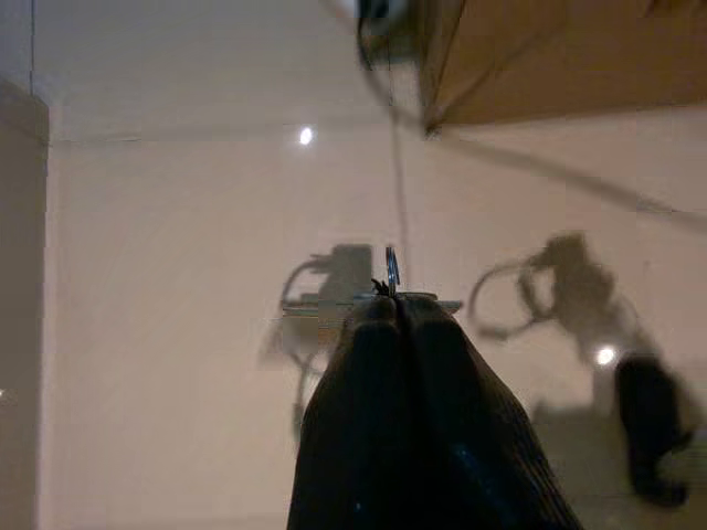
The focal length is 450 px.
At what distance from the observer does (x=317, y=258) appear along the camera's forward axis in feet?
2.135

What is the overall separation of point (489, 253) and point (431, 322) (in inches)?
23.82

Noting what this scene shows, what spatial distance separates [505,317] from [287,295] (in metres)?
0.314

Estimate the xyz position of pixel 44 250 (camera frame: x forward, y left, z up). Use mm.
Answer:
(662, 469, 23)

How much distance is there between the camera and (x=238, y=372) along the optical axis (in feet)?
2.071

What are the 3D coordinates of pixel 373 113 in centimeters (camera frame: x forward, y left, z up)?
(67.1, -2.2, 22.8)

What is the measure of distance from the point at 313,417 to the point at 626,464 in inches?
28.17

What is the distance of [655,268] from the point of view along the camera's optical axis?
0.658m

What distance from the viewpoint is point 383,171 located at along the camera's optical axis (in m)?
0.665

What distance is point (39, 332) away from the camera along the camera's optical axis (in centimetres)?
65.2

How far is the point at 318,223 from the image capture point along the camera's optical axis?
0.656 m

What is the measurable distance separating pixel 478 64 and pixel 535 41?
6.2cm

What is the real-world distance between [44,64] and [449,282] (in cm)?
70.1

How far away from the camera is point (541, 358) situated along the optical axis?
0.639m

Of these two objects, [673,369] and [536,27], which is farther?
[673,369]

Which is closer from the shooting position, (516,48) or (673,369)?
(516,48)

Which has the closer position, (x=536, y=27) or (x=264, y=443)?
(x=536, y=27)

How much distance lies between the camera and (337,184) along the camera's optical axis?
0.662m

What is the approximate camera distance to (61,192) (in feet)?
2.189

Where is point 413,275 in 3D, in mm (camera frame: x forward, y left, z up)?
(647, -78, -14)

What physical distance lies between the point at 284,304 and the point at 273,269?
5.2 cm
